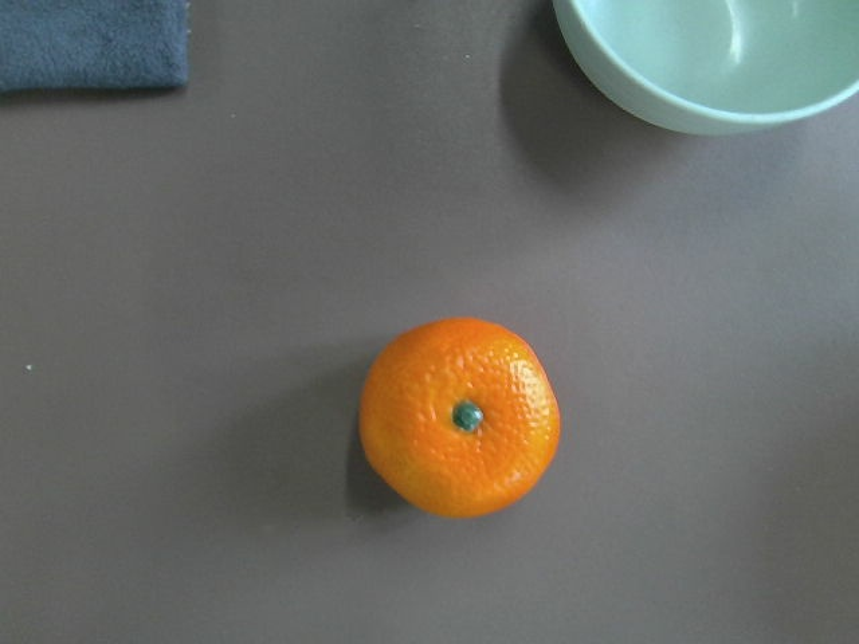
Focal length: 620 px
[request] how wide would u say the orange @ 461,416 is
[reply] ~0.067 m
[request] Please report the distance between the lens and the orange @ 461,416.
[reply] ~0.199 m
